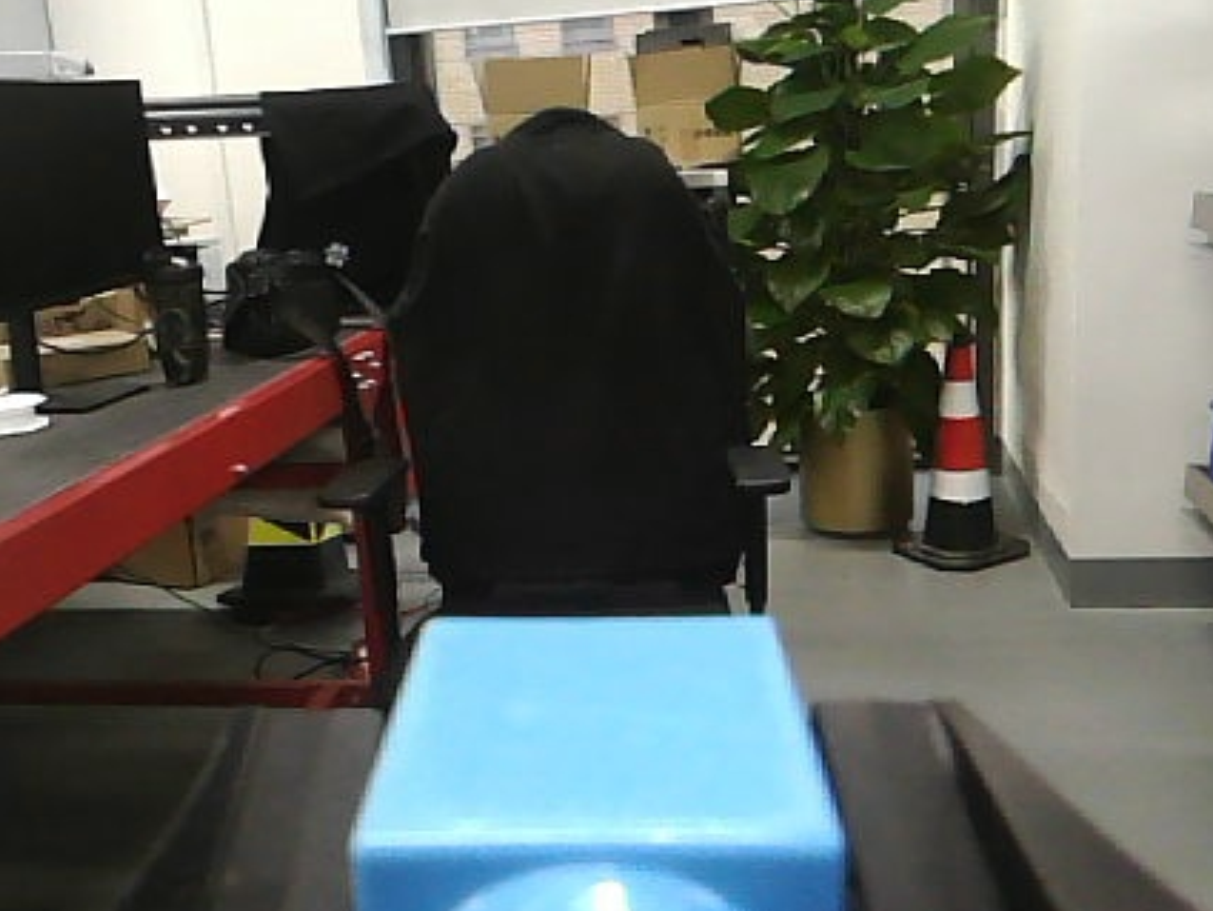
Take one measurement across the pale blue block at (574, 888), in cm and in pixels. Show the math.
True size ≈ 2.9 cm
Endpoints: (352, 888), (849, 888)
Size in the image = 849 − 352 = 497 px
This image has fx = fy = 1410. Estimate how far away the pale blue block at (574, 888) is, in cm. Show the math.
Depth = focal length × true size / size in the image = 1410 × 2.9 / 497 = 8.2 cm
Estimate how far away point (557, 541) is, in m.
2.103
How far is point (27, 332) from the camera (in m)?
1.992
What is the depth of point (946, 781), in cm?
9.4
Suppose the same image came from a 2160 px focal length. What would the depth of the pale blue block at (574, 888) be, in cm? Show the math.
Depth = focal length × true size / size in the image = 2160 × 2.9 / 497 = 12.6 cm
